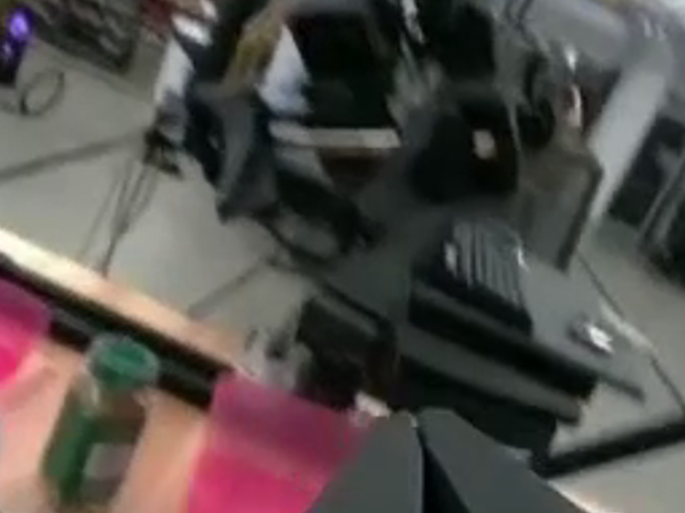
From the image, the width of the small jar at x=98, y=431 is estimated at 51 millimeters.
The estimate for the length of the small jar at x=98, y=431 is 114 millimeters.
